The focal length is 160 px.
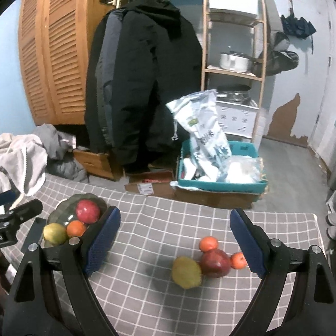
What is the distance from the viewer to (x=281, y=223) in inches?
14.35

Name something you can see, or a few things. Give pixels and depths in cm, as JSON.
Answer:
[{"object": "yellow-green fruit", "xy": [187, 272], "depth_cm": 27.3}, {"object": "checked counter", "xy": [155, 233], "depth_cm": 39.3}, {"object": "red apple", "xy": [216, 262], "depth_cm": 27.6}]

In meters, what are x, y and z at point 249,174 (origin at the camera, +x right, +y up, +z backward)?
(0.316, -0.026, -0.564)

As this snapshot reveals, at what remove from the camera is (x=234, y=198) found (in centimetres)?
58.5

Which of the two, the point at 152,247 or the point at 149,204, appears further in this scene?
the point at 149,204

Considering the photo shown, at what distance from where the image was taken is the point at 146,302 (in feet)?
0.836

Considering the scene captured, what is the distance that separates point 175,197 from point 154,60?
555 millimetres

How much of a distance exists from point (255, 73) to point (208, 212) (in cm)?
75.5

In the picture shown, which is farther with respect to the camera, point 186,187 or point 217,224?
point 186,187

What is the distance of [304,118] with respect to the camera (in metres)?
1.153

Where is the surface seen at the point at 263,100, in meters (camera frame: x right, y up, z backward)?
(0.635, 0.454, -0.860)

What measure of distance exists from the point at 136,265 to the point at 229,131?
697 millimetres

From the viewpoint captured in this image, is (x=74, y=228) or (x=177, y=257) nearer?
(x=177, y=257)

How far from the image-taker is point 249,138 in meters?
0.725

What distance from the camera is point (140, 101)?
21.60 inches

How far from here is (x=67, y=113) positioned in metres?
0.781

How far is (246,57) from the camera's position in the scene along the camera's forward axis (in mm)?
558

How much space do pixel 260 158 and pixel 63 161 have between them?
1097 millimetres
